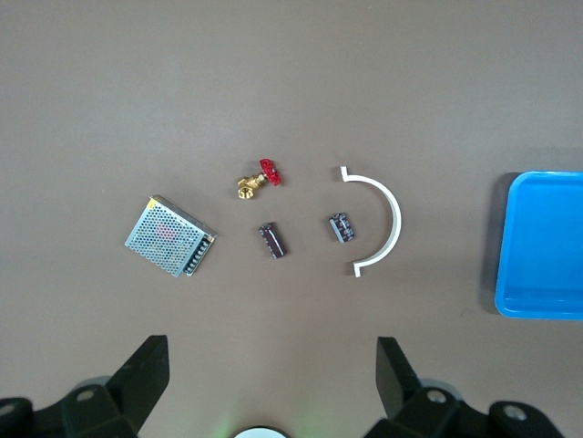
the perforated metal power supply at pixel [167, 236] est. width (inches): 4.9
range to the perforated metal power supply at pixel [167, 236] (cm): 61.7
